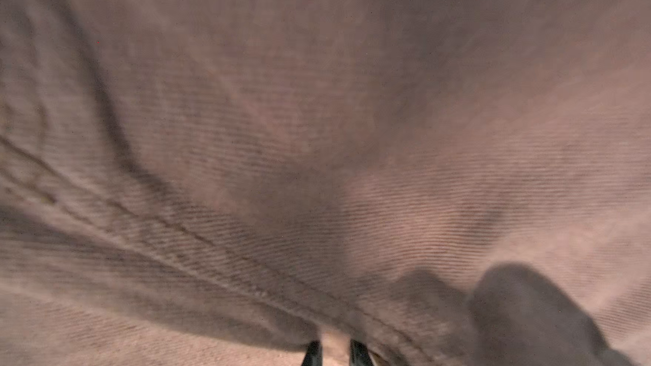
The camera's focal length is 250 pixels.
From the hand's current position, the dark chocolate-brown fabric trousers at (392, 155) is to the right.
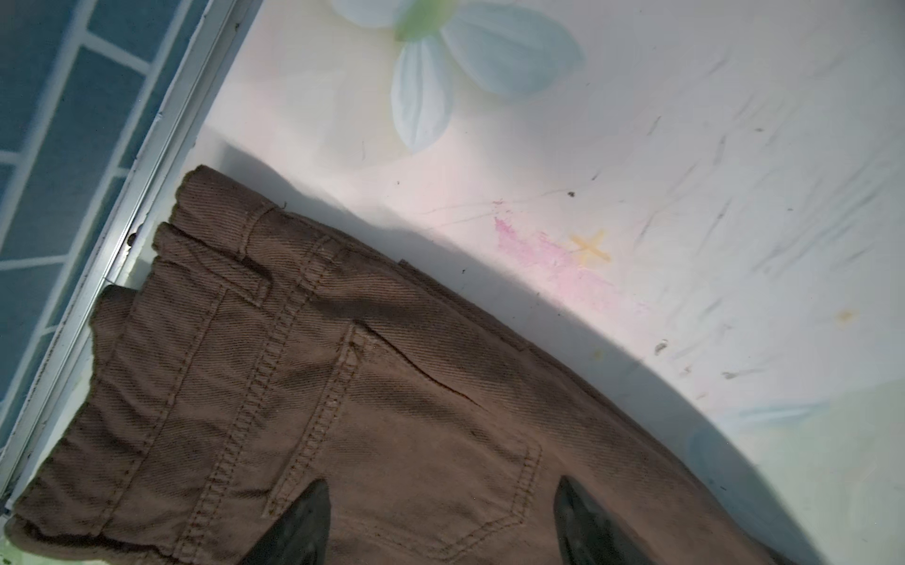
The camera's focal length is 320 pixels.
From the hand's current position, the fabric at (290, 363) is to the left.
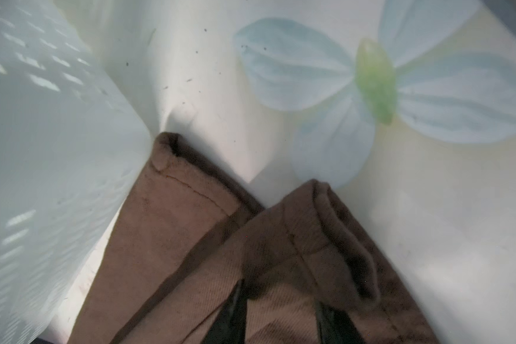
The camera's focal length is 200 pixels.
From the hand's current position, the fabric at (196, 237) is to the left.
